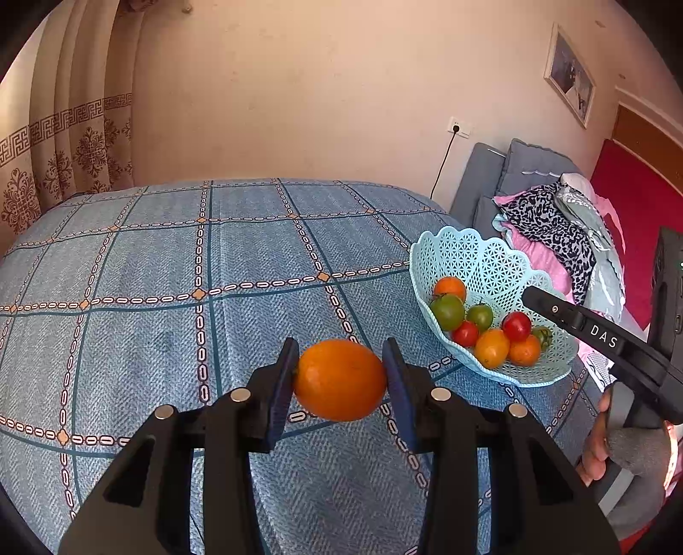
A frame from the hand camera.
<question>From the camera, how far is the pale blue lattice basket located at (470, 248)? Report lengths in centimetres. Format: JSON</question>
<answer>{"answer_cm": 31.7}</answer>
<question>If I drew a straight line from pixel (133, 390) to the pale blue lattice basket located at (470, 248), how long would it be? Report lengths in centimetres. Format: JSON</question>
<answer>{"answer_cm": 39.3}</answer>
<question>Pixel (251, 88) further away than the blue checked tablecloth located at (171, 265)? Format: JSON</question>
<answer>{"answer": true}</answer>
